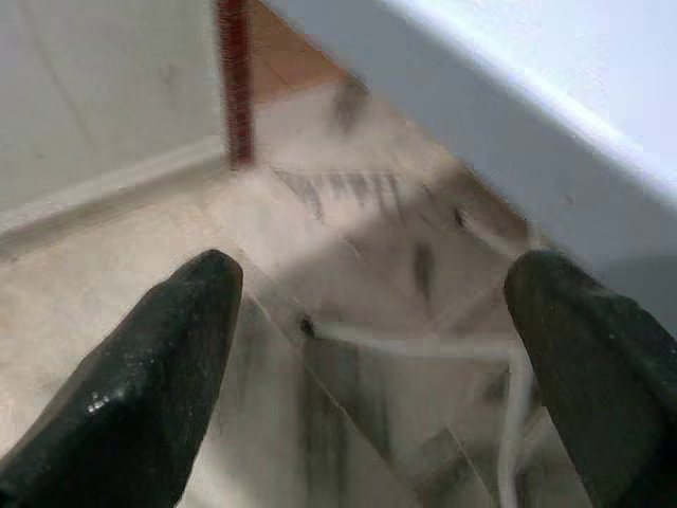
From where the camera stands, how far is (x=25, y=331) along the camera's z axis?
31.50 inches

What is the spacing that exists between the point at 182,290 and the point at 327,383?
781 millimetres

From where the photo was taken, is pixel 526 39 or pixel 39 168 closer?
pixel 526 39

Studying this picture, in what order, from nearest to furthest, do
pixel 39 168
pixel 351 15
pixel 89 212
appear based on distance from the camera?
pixel 351 15 → pixel 39 168 → pixel 89 212

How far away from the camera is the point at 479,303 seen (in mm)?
943

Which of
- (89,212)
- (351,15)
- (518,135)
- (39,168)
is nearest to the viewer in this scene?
(518,135)

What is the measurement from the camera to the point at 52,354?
78.4 cm

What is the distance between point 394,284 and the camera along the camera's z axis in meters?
0.943

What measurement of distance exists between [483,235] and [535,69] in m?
0.941

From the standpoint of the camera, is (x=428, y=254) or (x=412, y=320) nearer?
(x=412, y=320)

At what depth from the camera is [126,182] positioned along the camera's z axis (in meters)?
0.909

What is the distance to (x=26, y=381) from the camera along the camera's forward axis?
0.755 metres

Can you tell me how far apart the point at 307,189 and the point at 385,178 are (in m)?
0.215

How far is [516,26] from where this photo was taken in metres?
0.168

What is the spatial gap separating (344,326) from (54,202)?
24.83 inches

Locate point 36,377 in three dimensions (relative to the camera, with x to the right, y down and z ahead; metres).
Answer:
(-0.539, 0.219, 0.761)

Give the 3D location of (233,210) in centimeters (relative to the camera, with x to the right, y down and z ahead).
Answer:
(-24.7, -10.2, 100.1)

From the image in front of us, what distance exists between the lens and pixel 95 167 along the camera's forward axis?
2.786ft

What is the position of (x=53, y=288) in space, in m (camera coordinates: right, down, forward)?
(-0.568, 0.068, 0.848)

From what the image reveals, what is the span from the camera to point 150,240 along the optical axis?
927mm

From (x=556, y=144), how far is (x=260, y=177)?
38.65 inches

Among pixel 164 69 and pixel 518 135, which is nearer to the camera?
pixel 518 135

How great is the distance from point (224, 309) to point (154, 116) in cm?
88.3
